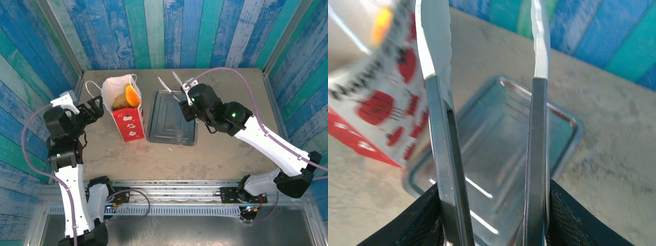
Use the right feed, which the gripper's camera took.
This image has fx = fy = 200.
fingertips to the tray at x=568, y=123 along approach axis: 35.1 centimetres.
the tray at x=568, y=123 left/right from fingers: Right 17.4 centimetres.
